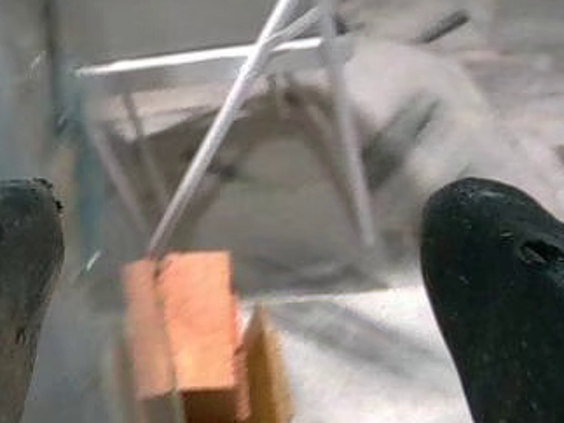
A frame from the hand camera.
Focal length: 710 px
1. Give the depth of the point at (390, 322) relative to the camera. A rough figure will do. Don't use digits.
One hundred eleven centimetres.
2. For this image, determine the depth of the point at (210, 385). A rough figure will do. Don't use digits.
Eighty-one centimetres.
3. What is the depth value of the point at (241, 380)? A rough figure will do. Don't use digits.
Eighty-eight centimetres.
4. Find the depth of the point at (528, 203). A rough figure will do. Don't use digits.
Nine centimetres.
